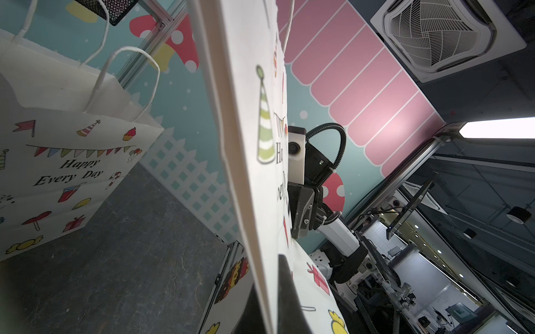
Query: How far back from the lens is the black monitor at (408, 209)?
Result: about 583 millimeters
